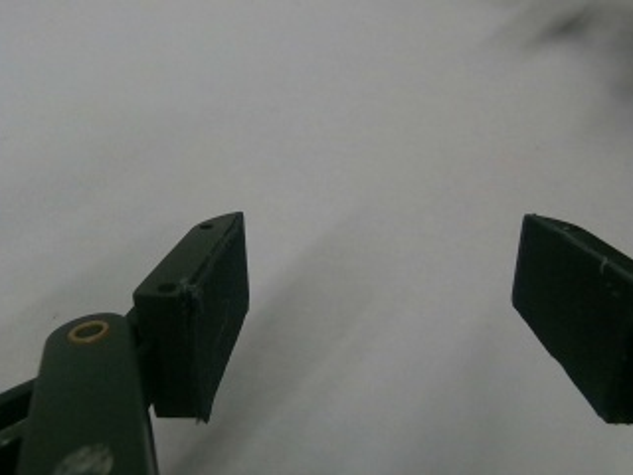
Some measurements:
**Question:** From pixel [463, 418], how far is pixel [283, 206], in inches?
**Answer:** 3.8 in

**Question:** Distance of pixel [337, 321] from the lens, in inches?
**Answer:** 5.7 in

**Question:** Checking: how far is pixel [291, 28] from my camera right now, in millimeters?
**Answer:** 214 mm

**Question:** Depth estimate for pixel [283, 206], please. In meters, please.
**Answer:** 0.161 m

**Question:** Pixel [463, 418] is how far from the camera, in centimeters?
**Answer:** 13.8 cm

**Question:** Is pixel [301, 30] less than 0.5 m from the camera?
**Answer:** yes

